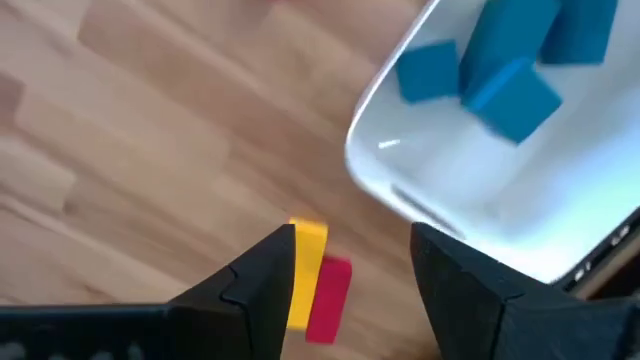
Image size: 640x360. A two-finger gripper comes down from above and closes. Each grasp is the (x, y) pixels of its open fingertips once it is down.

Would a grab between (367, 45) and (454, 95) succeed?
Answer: No

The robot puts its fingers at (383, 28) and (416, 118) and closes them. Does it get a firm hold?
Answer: Yes

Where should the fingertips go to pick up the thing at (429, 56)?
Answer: [[412, 115], [417, 23]]

